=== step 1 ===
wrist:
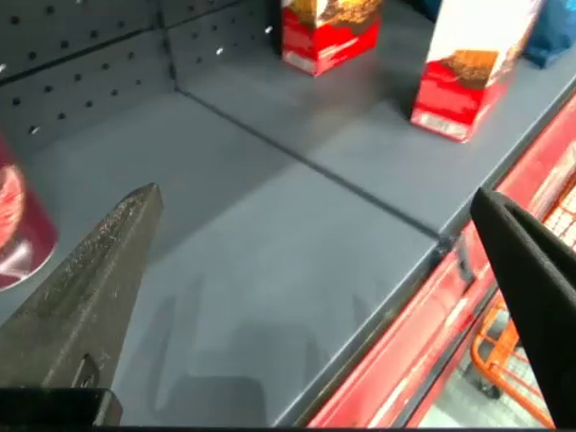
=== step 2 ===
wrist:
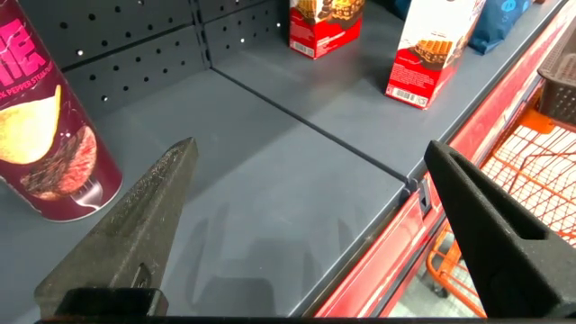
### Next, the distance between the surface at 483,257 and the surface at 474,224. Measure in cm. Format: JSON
{"value_cm": 1.0}

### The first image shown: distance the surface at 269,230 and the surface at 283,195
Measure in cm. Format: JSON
{"value_cm": 3.3}

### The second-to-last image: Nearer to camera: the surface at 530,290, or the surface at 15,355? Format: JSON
{"value": "surface at 15,355"}

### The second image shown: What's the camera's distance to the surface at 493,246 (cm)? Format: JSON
{"value_cm": 8.4}

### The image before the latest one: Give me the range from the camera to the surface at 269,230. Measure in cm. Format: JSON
{"value_cm": 26.2}

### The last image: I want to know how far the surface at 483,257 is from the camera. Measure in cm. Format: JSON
{"value_cm": 8.8}

